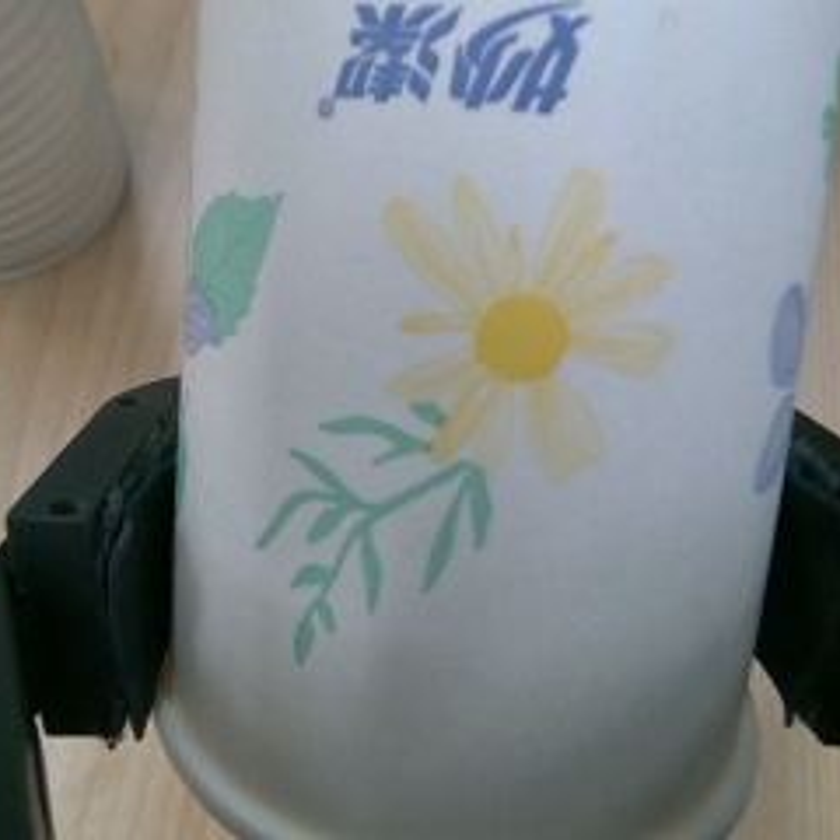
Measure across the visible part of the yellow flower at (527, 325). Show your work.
Actual size ~ 1.9 cm
Opposite edges: (402, 329), (647, 323)
Size in the image = sqrt((647 - 402)**2 + (329 - 323)**2) = 245 px
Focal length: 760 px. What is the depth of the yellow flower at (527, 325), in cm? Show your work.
Depth = focal length * actual size / size in the image = 760 * 1.9 / 245 = 5.9 cm
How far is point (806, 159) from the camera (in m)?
0.06
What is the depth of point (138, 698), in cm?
7.9
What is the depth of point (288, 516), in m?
0.07
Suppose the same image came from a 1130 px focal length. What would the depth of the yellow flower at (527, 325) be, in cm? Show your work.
Depth = focal length * actual size / size in the image = 1130 * 1.9 / 245 = 8.8 cm
